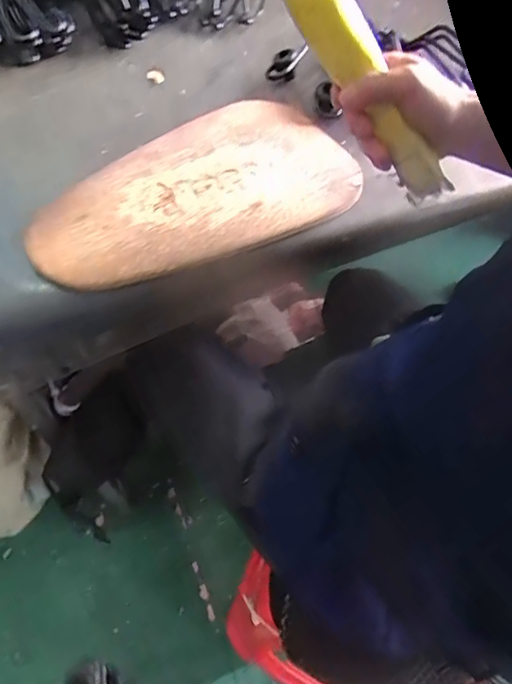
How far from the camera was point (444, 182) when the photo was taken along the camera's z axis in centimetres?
46.2

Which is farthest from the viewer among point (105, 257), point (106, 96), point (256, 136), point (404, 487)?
point (106, 96)

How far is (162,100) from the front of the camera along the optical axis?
0.67 metres

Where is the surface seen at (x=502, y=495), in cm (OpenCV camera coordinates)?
(18.5, 11.5, 36.7)

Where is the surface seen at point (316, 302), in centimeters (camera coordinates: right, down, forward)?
(15.8, -10.0, 130.6)

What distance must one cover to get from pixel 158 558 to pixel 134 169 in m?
0.82

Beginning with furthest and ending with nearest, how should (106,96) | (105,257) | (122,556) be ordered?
(122,556), (106,96), (105,257)

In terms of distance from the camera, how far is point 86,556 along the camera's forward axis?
110.8cm

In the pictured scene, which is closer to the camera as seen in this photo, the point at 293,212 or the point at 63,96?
the point at 293,212

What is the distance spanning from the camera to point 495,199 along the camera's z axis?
0.59 meters

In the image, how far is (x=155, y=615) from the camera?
1.01 meters

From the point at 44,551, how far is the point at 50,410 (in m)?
0.57

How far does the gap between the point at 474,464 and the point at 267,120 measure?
462mm

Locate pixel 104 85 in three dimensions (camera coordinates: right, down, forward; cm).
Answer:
(-19.4, -33.1, 68.4)

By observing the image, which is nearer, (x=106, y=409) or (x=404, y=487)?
(x=404, y=487)

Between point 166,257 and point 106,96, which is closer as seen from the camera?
point 166,257

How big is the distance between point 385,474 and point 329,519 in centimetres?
5.9

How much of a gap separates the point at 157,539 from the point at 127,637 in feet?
0.61

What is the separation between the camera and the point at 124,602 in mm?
1016

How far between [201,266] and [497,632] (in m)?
0.39

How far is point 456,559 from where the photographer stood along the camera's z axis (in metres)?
0.35

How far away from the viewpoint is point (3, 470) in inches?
30.32

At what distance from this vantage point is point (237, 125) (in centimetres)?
61.9
